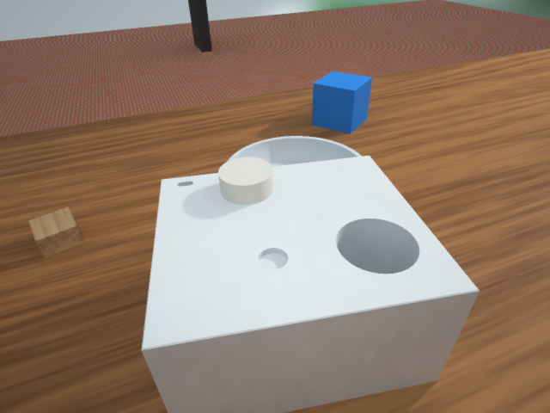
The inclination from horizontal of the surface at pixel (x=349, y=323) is 90 degrees.
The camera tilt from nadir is 53 degrees.
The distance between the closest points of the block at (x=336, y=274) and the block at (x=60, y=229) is 0.08 meters.
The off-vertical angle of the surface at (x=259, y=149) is 12 degrees.
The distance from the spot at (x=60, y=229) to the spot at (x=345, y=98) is 0.30 meters.
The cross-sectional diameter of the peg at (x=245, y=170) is 0.03 meters.
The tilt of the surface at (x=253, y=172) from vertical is 90 degrees.
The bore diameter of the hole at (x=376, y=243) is 0.04 meters.
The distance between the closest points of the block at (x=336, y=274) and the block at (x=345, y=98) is 0.18 meters.
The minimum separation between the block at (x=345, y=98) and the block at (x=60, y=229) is 0.27 meters.
